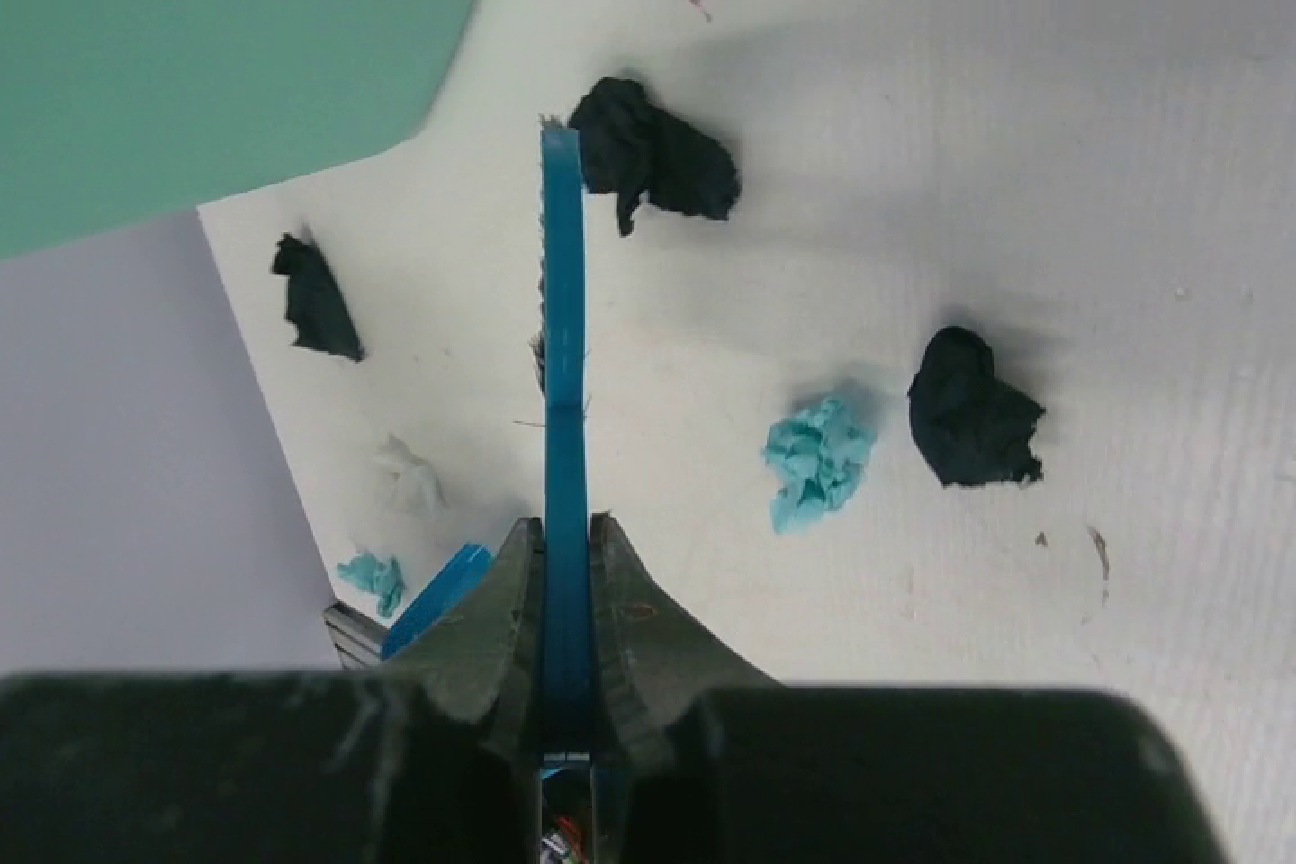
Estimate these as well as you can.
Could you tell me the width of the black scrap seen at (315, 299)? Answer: About 3.6 cm
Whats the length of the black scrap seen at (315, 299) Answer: About 7.8 cm
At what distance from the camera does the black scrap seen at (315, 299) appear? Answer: About 49.1 cm
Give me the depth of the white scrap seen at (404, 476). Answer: About 51.7 cm
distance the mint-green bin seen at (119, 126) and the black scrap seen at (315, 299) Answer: About 26.7 cm
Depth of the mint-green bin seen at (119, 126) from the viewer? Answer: About 22.6 cm
